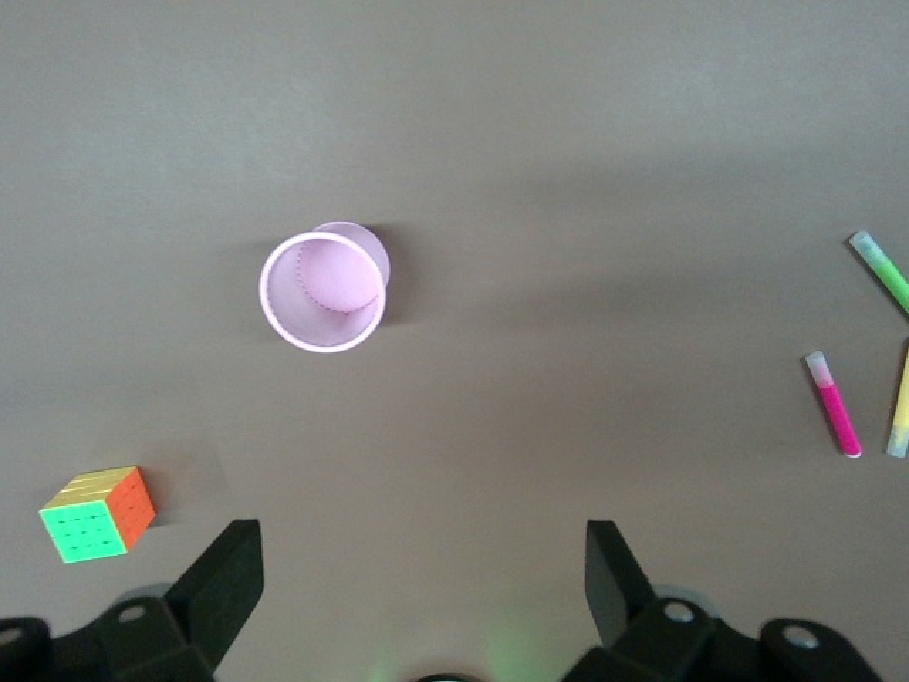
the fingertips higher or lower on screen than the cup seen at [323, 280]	Lower
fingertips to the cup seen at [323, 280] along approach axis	33 centimetres
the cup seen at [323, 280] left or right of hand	Left
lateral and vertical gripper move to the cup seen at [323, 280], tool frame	11 centimetres to the left, 9 centimetres up
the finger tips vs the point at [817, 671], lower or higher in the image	Higher
